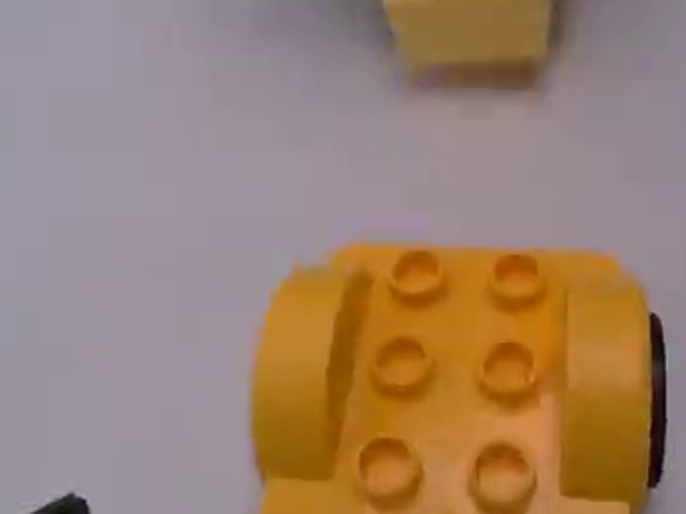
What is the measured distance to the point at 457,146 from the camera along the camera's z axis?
171 millimetres

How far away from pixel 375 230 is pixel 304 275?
4.1 centimetres

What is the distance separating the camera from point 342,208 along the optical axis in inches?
6.61

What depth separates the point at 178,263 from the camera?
6.63 inches

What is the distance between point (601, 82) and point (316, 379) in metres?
0.106

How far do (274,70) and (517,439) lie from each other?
0.123 meters

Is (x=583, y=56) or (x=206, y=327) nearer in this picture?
(x=206, y=327)

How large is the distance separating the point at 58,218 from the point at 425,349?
10.2 centimetres

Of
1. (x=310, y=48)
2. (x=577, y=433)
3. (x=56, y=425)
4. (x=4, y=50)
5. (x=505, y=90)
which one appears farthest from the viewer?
(x=4, y=50)

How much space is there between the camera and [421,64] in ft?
0.565

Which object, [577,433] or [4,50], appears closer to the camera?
[577,433]

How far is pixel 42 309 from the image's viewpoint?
0.554ft

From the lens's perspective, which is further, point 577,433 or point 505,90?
point 505,90

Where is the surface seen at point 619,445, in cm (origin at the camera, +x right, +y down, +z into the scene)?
(3.6, 2.5, 9.8)

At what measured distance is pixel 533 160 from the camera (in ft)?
0.540

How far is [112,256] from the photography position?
0.569 ft

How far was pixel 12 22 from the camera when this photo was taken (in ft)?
0.758

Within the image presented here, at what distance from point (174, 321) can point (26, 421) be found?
0.031 metres

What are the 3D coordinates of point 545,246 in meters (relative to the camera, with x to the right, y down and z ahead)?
(0.040, -0.002, 0.151)

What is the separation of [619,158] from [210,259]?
8.9 centimetres

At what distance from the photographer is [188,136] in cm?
19.0

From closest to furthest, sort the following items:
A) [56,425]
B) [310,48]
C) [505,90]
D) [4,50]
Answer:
1. [56,425]
2. [505,90]
3. [310,48]
4. [4,50]

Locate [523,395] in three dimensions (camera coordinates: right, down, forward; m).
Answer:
(0.026, 0.020, 0.110)
